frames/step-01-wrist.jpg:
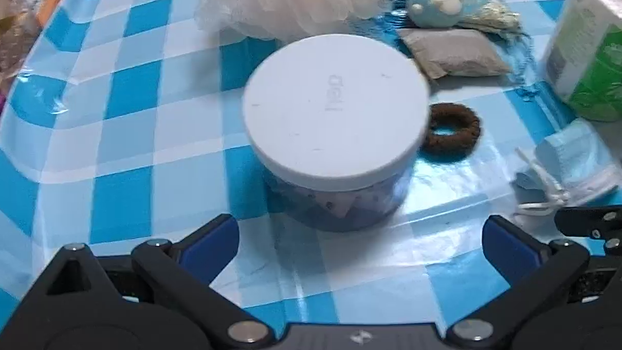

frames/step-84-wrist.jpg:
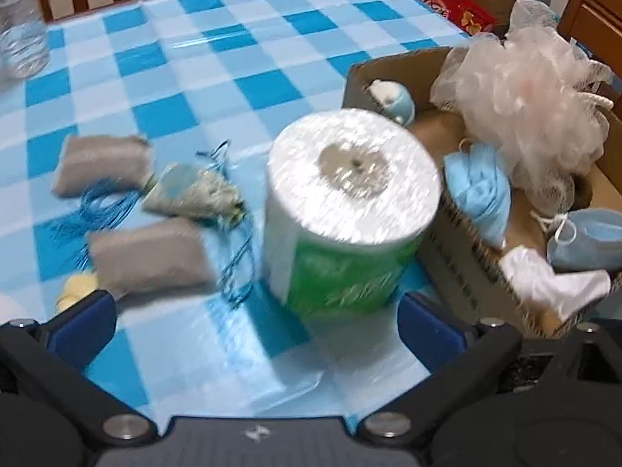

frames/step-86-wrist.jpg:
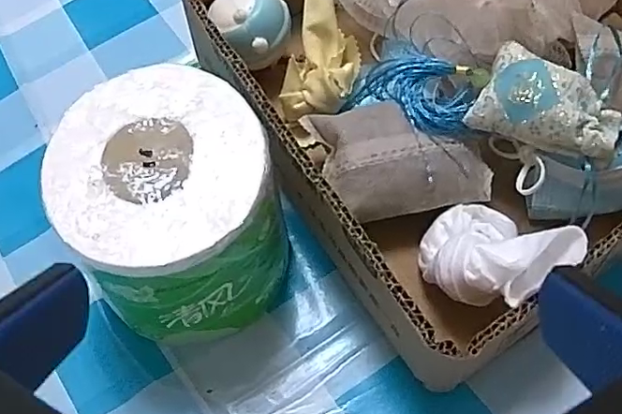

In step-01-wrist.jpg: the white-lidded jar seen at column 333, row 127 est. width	9.5 cm
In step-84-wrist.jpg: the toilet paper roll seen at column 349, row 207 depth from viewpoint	22.5 cm
